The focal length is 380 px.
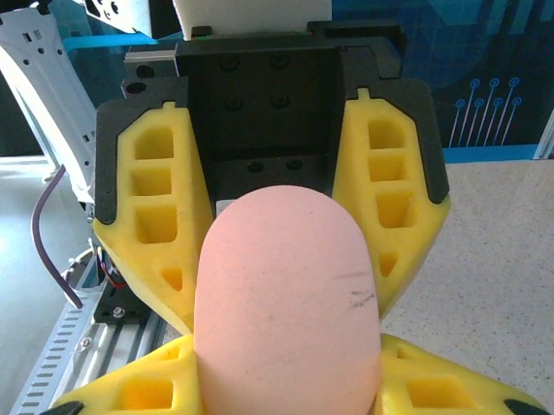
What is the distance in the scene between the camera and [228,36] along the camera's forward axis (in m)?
0.132

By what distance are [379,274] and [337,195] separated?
0.040 meters

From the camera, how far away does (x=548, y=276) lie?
50.5cm

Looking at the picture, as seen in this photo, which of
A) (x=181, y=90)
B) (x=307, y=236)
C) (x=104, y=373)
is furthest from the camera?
(x=104, y=373)

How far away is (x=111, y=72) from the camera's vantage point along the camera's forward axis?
0.709m

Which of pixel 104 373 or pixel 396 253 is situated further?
pixel 104 373

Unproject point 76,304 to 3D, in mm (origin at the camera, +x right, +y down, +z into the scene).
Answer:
(-233, 113, 439)

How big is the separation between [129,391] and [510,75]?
2.760ft

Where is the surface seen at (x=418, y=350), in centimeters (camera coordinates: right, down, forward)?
(3.0, 3.0, 7.8)

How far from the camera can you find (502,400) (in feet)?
0.196

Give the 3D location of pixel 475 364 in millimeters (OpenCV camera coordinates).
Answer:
(224, 177, 414)

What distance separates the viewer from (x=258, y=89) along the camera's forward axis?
12.9 centimetres

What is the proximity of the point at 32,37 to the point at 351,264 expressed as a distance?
0.422 metres

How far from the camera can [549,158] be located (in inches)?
30.43

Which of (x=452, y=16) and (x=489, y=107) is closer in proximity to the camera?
(x=452, y=16)

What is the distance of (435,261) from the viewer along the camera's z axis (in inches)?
21.23

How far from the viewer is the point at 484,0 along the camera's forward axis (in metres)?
0.631

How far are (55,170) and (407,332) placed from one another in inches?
29.23

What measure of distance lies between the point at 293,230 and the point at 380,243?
2.4cm

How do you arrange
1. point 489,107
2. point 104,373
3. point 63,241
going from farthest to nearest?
point 489,107 → point 63,241 → point 104,373

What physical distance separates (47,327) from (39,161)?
45.2 cm

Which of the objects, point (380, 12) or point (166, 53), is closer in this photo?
point (166, 53)

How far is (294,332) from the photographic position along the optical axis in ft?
0.252
